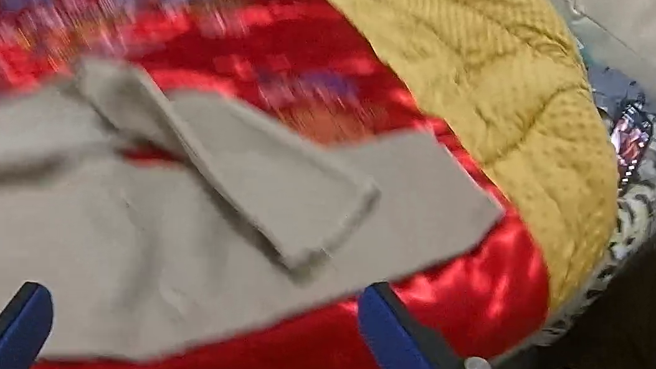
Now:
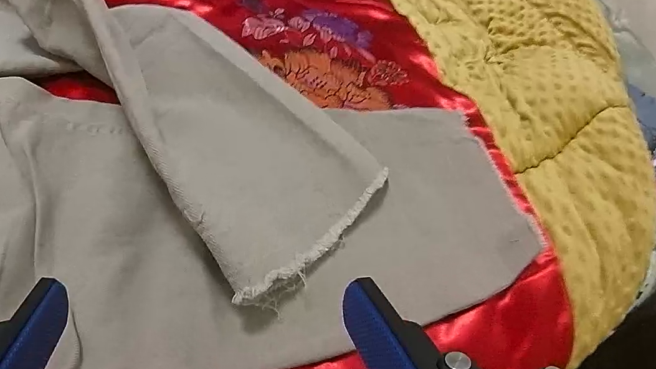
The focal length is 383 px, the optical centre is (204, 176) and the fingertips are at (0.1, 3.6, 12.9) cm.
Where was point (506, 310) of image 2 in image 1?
[484, 262]
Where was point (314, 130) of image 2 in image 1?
[322, 164]
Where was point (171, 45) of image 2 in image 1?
[216, 121]
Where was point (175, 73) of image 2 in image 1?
[224, 139]
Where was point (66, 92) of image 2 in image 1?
[145, 161]
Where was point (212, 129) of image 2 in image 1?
[255, 172]
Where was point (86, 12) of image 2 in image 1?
[163, 105]
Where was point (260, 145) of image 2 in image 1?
[288, 178]
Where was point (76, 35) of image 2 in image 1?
[148, 121]
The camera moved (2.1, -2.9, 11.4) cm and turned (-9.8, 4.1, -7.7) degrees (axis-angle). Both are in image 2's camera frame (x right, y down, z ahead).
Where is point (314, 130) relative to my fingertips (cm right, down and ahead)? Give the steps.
In image 1: (322, 164)
Lens distortion: too large to triangulate
Estimated depth: about 23.6 cm
Right of the camera: about 7.0 cm
Down from the camera: about -2.9 cm
From the fingertips = (right, down, depth) - fingertips = (7.0, -2.9, 23.6) - (0.1, 3.6, 12.9) = (6.9, -6.5, 10.7) cm
Is that point where the fingertips would close? no
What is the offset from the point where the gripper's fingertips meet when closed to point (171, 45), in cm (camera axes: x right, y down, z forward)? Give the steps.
In image 1: (216, 121)
Lens distortion: too large to triangulate
Estimated depth: about 28.1 cm
Right of the camera: about -2.5 cm
Down from the camera: about -10.0 cm
From the fingertips = (right, down, depth) - fingertips = (-2.5, -10.0, 28.1) - (0.1, 3.6, 12.9) = (-2.6, -13.6, 15.2) cm
Is that point where the fingertips would close? no
